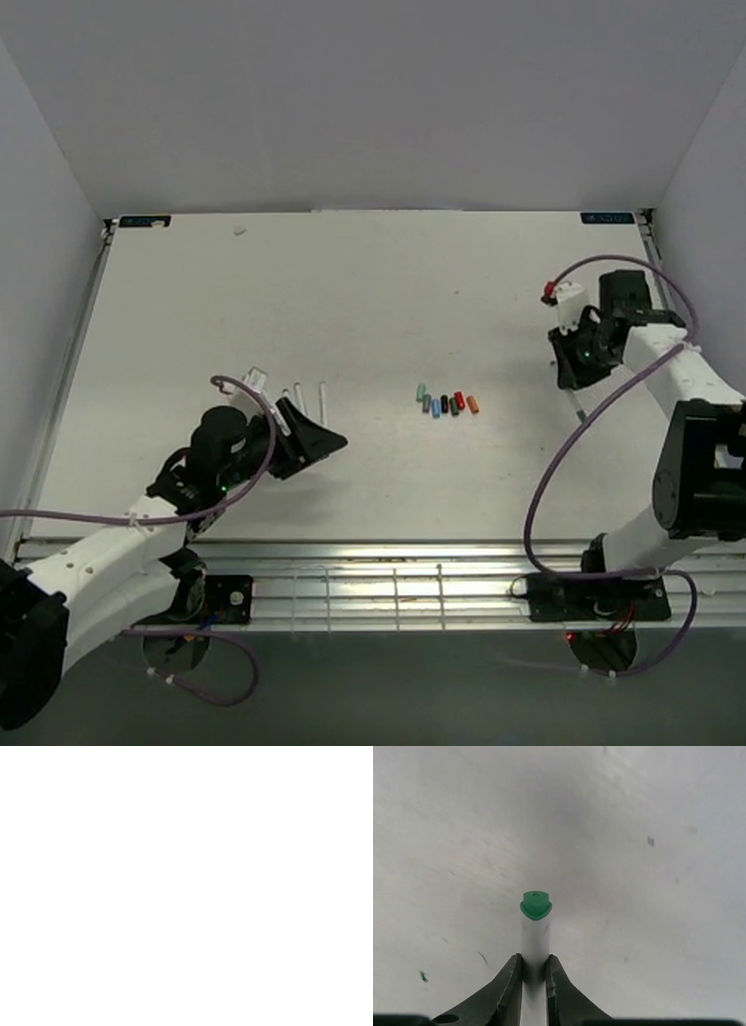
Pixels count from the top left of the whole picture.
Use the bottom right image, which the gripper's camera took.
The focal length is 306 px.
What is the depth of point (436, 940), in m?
0.193
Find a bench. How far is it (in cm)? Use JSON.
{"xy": [672, 854], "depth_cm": 16.3}
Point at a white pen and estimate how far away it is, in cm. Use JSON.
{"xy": [534, 946], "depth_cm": 13.4}
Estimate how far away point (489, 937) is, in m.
0.190
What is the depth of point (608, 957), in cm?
19.4
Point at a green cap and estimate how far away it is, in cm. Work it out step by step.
Position in the image: (536, 904)
Endpoints: (520, 905), (552, 905)
Span in the image = 552 - 520 = 32 px
Actual span ~ 1.3 cm
Depth = focal length * actual span / span in the image = 306 * 1.3 / 32 = 12.4 cm
